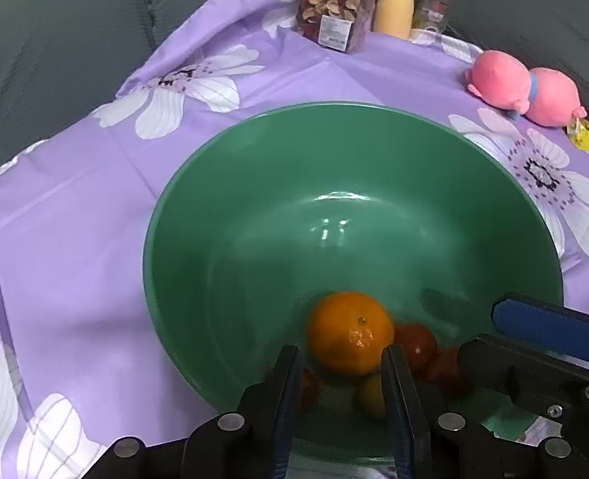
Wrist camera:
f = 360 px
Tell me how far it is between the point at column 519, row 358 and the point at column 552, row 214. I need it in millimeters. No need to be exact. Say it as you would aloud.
two hundred seventy-four millimetres
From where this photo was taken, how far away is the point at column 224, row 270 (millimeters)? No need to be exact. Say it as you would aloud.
two hundred sixteen millimetres
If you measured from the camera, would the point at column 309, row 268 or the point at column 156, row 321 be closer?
the point at column 156, row 321
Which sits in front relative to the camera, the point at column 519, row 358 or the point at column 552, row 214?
the point at column 519, row 358
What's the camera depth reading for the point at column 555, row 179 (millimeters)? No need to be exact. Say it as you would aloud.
three hundred twenty-four millimetres
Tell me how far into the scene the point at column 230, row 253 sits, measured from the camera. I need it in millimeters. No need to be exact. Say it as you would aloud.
two hundred twenty-two millimetres
